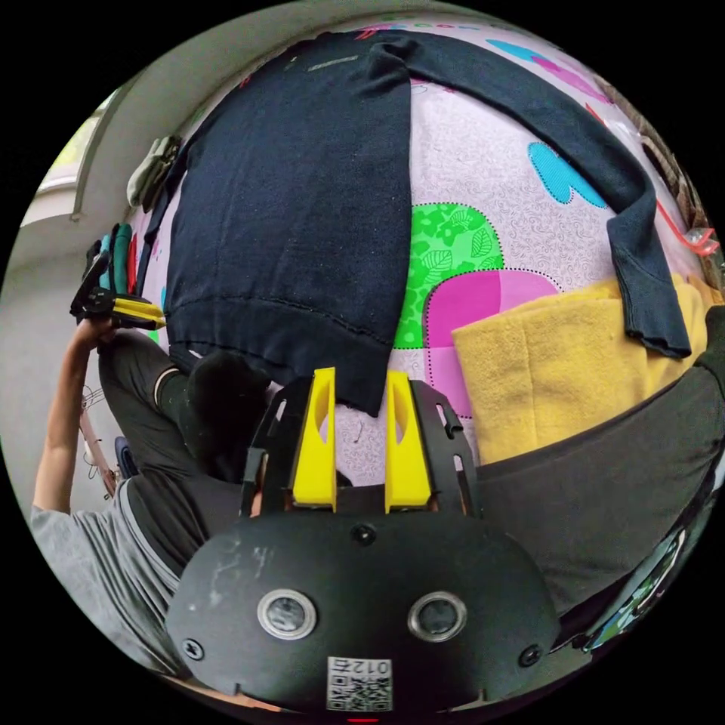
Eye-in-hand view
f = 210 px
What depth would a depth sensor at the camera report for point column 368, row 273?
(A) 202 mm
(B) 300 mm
(A)
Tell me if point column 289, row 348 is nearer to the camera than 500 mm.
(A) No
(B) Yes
(B)
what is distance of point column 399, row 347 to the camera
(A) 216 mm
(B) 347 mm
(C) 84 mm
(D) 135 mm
(A)
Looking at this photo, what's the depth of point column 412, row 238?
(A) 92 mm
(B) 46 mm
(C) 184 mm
(C)
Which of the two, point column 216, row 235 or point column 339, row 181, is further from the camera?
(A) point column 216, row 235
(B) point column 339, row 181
(A)
